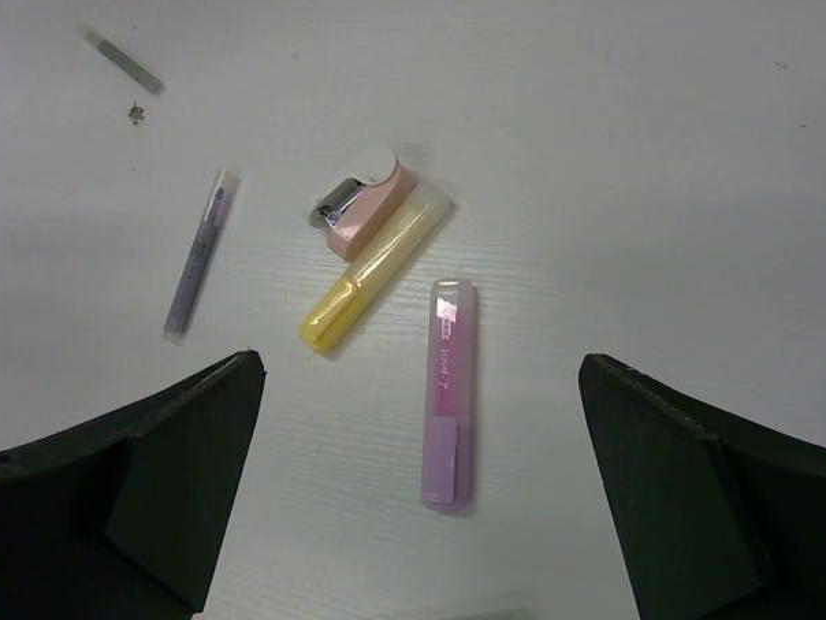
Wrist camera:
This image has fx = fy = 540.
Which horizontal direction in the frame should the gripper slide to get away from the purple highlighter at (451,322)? left
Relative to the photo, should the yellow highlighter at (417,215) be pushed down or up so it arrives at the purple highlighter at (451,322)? down
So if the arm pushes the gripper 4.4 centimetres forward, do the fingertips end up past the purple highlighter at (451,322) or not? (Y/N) N.
